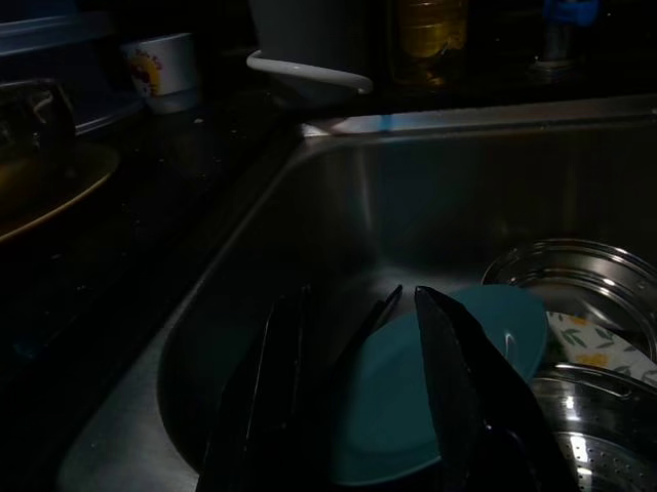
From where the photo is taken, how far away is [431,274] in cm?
48.7

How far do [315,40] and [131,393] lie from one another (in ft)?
1.13

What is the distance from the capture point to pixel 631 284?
0.40m

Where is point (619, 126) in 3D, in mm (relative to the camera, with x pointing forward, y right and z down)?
(374, 269, -102)

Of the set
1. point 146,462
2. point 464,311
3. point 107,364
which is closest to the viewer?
point 464,311

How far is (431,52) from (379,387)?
35.0 cm

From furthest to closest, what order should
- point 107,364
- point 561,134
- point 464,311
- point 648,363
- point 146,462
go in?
point 561,134 → point 648,363 → point 107,364 → point 146,462 → point 464,311

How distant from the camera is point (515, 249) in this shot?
442mm

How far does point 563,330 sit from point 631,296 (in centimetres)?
10.4

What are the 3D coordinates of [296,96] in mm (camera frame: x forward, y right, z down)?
(430, -29, -147)

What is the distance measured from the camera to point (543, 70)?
1.366 ft

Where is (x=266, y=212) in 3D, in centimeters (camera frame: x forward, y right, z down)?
(34.1, -4.8, -2.1)

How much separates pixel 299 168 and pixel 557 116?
9.91 inches

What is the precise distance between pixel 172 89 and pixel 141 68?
4.0cm

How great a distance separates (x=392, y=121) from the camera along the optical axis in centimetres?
43.1

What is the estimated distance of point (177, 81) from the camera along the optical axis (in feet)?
1.62

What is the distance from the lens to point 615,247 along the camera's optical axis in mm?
413

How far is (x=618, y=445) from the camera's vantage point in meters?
0.27

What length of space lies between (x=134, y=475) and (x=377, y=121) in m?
0.38

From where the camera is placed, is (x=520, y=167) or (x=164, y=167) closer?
(x=164, y=167)

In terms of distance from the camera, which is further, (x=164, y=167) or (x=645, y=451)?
(x=164, y=167)

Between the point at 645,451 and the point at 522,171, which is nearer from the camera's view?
the point at 645,451

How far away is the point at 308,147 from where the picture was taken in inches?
16.70
